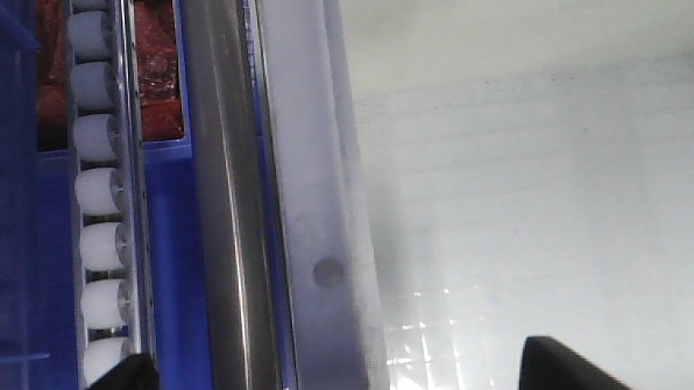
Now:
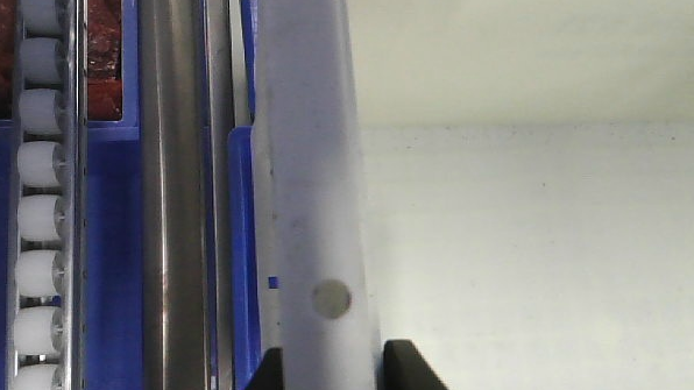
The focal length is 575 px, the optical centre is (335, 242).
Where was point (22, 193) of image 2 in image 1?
[84, 223]
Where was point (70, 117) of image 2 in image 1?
[124, 140]
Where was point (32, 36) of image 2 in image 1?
[81, 62]
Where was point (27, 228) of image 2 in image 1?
[90, 259]
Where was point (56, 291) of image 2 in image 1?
[123, 321]
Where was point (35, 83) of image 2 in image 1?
[88, 109]
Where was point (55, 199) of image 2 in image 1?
[115, 226]
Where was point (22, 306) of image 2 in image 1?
[91, 339]
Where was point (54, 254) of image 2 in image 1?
[118, 283]
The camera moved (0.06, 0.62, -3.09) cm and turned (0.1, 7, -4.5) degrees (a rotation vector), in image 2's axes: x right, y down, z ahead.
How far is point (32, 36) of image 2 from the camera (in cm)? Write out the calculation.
Match in image 1: (81, 62)
Lens distortion: small
With the camera's turn undone = (81, 62) rotated by (-0.1, -7, 4.5) degrees = (8, 28)
Disparity in x = 8 - 32 = -24 px
Pixels from centre = 8 - 335 = -327 px
Depth = (focal length * move right - pixels from centre * move ahead) / disparity = (575 * 0.06 - (-327) * (-3.09)) / (-24) = (34.5 - 1010.43) / (-24) = -975.93 / (-24) = 40.7 cm
